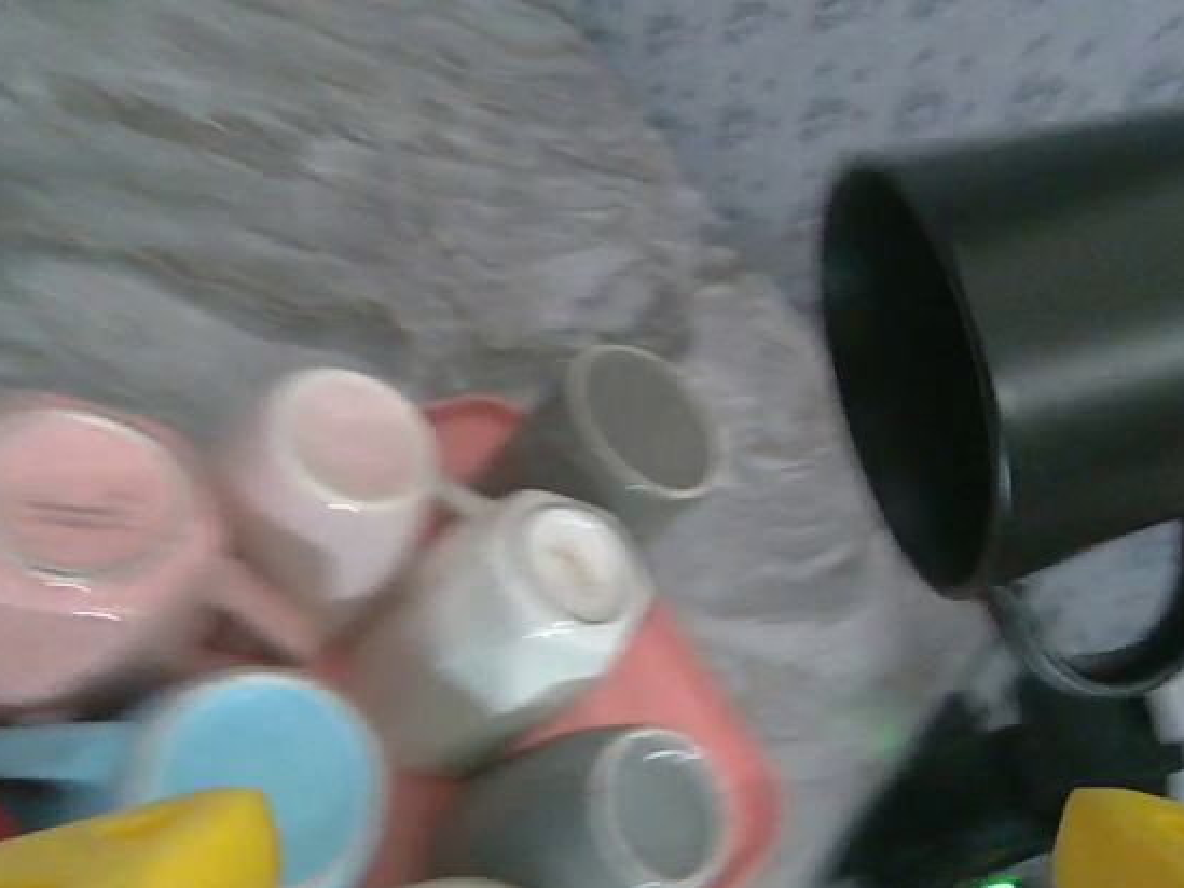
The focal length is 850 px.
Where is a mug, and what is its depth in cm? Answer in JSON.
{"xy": [1081, 313], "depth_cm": 12.8}
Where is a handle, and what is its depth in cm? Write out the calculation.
Position in the image: (85, 753)
Opposite edges: (42, 727), (42, 781)
Size in pixels = 781 − 727 = 54 px
Actual size ≈ 1.3 cm
Distance = focal length × actual size ÷ size in pixels = 850 × 1.3 ÷ 54 = 20.5 cm
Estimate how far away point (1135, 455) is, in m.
0.134
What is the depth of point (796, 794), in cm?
44.7
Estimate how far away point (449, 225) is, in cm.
51.2
